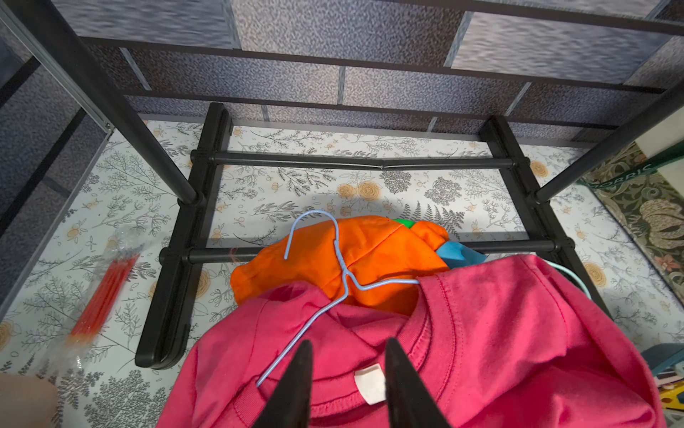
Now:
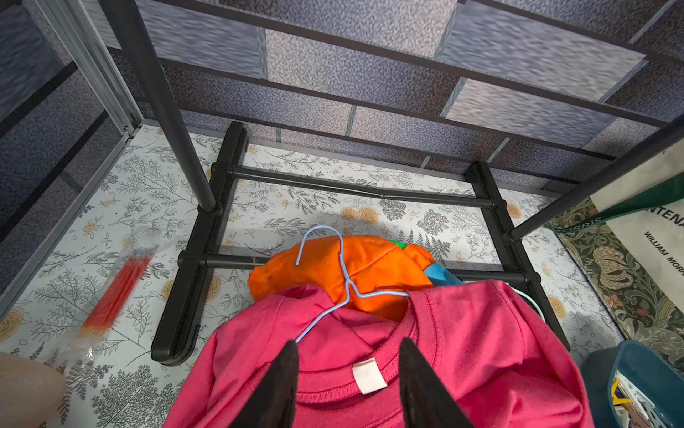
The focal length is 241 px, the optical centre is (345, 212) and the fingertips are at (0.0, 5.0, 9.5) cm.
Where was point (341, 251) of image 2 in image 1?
[337, 238]
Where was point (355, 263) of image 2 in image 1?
[353, 250]
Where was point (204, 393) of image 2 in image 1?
[187, 413]
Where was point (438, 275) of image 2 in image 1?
[454, 254]
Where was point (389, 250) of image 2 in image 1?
[393, 231]
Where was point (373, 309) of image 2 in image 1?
[377, 302]
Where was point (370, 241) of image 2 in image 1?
[370, 223]
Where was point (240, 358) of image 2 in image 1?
[219, 376]
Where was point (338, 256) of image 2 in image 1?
[333, 244]
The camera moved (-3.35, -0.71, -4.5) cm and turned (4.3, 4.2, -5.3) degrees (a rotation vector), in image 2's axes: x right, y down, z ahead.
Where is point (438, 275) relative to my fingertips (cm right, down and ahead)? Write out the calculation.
Match in image 1: (454, 254)
Lens distortion: small
With the camera's turn undone = (454, 254) rotated by (-4.3, -4.2, 5.3) degrees = (430, 280)
Parallax in x = 430 - 438 = -8 px, too small to triangulate
Depth by eye ≈ 31.8 cm
Right of the camera ≈ 12.2 cm
Down from the camera ≈ 7.8 cm
From the fingertips = (right, down, depth) - fingertips = (12.2, 7.8, 31.8) - (0.0, 5.0, 9.5) = (12.2, 2.8, 22.3) cm
Would the fingertips close on that exact spot? no
